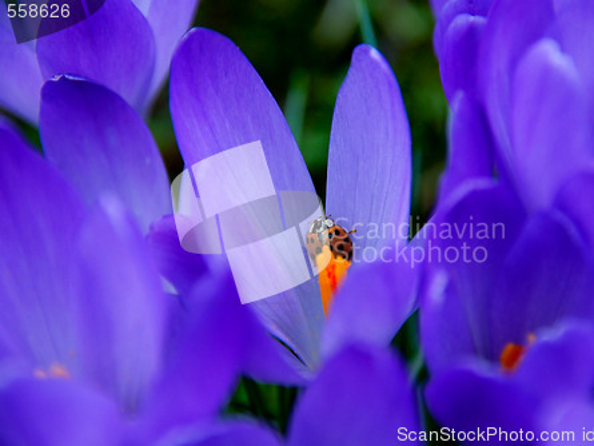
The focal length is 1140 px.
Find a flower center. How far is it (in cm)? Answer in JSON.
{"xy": [330, 275], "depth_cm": 14.1}
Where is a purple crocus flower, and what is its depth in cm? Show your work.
Location: (351, 179)
Edges: (204, 30), (394, 331)
Size in the image = sqrt((394 - 204)^2 + (331 - 30)^2) = 356 px
Actual size: about 4.2 cm
Depth = focal length * actual size / size in the image = 1140 * 4.2 / 356 = 13.4 cm
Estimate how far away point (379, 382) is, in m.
0.102
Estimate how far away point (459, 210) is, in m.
0.115
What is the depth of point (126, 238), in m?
0.109
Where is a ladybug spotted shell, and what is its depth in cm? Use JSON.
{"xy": [330, 241], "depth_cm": 13.8}
